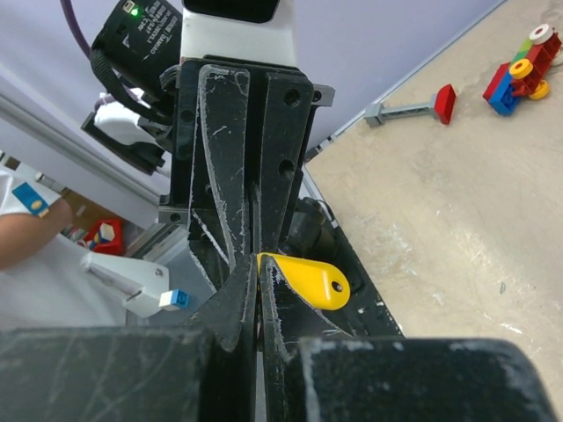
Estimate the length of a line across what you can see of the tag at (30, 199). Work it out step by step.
Actual span ≈ 7.0 cm
Opposite edges: (17, 186), (45, 214)
Span in the image = sqrt((45 - 17)^2 + (214 - 186)^2) = 40 px
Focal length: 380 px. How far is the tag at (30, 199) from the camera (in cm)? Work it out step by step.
Distance from the camera = focal length * actual span / span in the image = 380 * 7.0 / 40 = 66.5 cm
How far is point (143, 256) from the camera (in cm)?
108.7
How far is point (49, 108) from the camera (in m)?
0.707
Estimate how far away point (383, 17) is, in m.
0.713
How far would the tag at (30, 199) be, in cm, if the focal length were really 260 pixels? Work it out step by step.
Distance from the camera = focal length * actual span / span in the image = 260 * 7.0 / 40 = 45.5 cm
